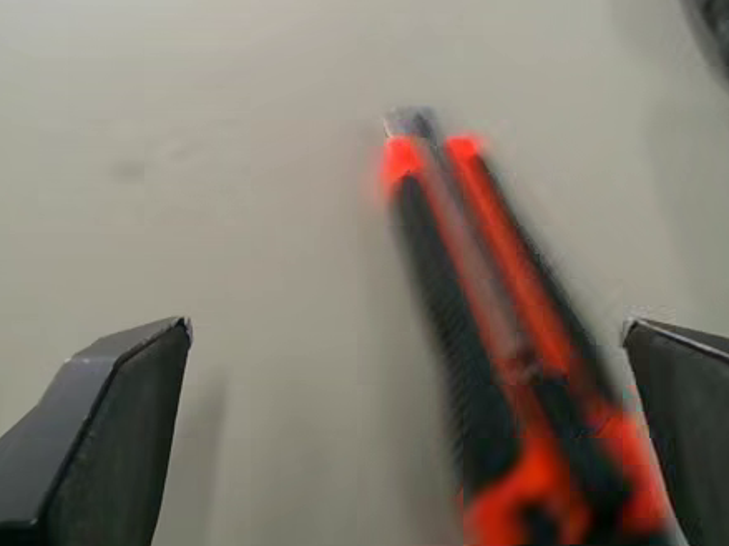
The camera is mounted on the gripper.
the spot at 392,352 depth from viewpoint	139 mm
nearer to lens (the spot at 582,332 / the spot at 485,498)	the spot at 485,498
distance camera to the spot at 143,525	79 mm
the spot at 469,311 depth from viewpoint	139 mm
